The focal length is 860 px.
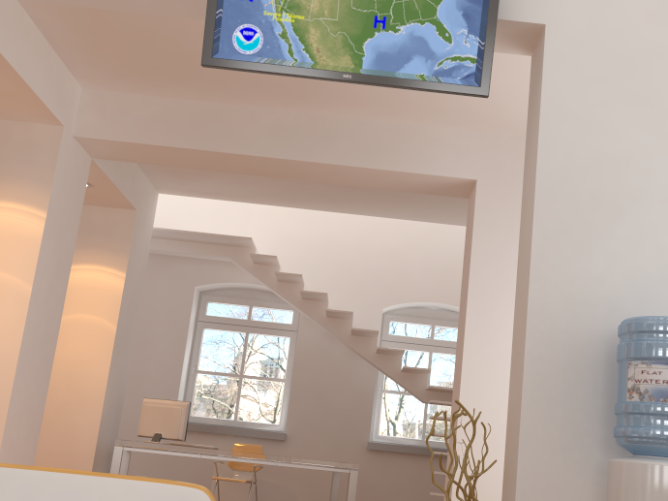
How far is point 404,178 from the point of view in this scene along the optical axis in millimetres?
6820

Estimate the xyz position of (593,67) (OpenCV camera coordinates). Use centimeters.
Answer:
(129, -91, 419)

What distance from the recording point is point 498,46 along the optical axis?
4.55m

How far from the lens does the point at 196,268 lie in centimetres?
1058

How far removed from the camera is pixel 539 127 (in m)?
4.13

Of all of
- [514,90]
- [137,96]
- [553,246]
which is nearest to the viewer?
[553,246]

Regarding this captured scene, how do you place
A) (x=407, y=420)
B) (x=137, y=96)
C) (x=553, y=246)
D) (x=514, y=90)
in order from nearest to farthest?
(x=553, y=246) → (x=514, y=90) → (x=137, y=96) → (x=407, y=420)

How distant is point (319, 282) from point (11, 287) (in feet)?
15.5

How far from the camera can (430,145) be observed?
6709 mm

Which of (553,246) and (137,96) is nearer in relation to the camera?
(553,246)

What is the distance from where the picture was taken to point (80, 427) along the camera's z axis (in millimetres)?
8257

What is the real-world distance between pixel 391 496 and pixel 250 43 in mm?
6971

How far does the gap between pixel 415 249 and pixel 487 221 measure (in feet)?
13.2

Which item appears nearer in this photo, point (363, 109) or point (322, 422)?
point (363, 109)

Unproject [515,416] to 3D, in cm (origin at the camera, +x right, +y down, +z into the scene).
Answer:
(84, 77, 393)

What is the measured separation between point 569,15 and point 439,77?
2.55ft

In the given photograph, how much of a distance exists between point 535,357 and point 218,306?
9.12 m

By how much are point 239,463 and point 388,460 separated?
174cm

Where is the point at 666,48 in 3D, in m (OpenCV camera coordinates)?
(1.66, -1.01, 4.21)

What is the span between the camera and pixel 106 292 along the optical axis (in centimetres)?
856

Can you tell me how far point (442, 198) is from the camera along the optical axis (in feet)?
27.9

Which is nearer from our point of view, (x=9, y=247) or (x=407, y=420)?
(x=9, y=247)

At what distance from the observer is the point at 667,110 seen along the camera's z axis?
4.13 m
